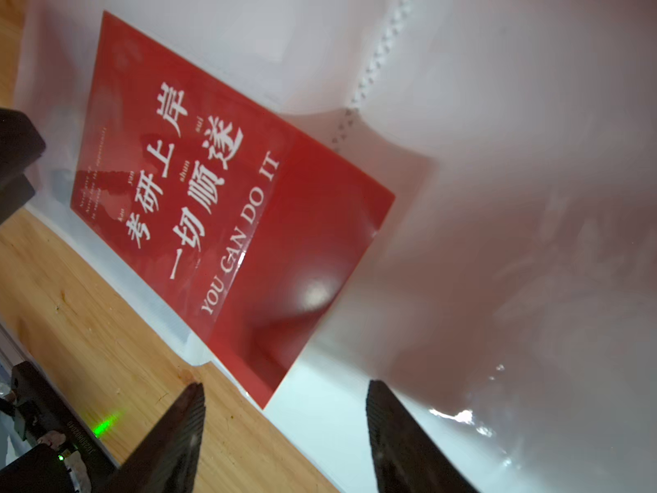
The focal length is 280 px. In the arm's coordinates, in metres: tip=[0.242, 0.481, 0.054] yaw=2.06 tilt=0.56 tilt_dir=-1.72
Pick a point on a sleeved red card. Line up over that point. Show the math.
Sleeved red card: pixel (239, 216)
Spot straight below the gripper: (322, 354)
Gap right in the picture ≈ -0.029 m
Gap up in the picture ≈ 0.057 m
Picture right, in the arm's axes = (cos(yaw), sin(yaw)) = (cos(2.06), sin(2.06)) = (-0.470, 0.883)
Picture up, in the arm's axes = (-sin(yaw), cos(yaw)) = (-0.883, -0.470)
Move = gap right * picture right + gap up * picture up = -0.029 * (-0.470, 0.883) + 0.057 * (-0.883, -0.470) = (-0.037, -0.052) m
Target = tip + move = (0.242, 0.481) + (-0.037, -0.052) = (0.205, 0.429) m
Length of the move = sqrt((-0.037)^2 + (-0.052)^2) = 0.064 m
Lined up already (within 0.02 m)? 0.064 >= 0.02, so no
